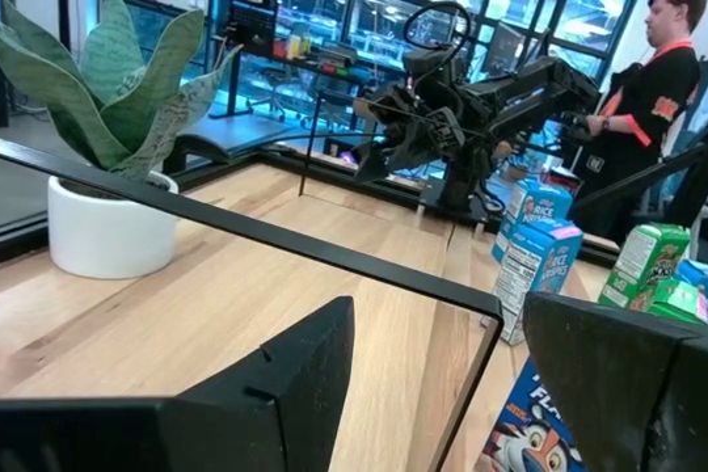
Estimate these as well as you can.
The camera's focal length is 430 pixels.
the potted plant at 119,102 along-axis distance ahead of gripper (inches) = 8.8
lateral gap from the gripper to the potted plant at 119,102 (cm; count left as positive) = 21.3
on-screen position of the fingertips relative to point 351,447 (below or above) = above
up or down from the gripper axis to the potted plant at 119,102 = up
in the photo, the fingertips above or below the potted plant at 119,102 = below
